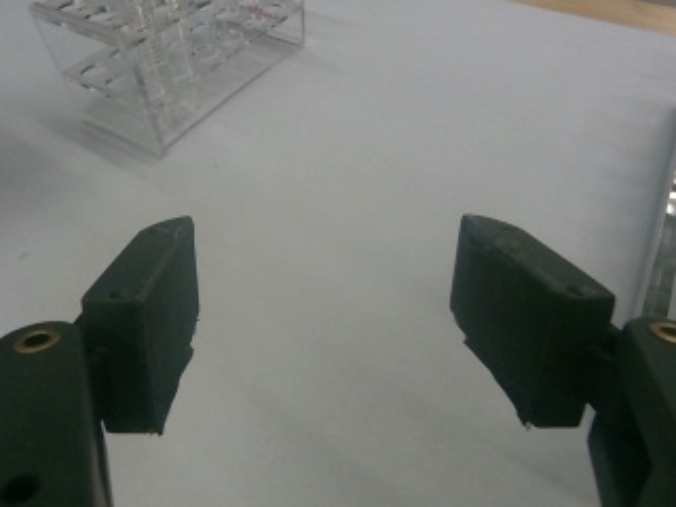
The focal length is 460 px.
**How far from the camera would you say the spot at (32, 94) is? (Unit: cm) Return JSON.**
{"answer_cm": 31.1}

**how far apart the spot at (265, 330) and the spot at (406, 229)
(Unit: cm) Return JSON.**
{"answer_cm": 8.9}

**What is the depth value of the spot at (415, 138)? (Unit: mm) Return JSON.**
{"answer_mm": 281}

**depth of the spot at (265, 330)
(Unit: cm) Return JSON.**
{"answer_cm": 19.7}

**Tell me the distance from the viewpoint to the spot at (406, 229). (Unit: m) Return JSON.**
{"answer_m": 0.236}

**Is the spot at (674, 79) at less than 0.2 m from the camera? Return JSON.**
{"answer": false}

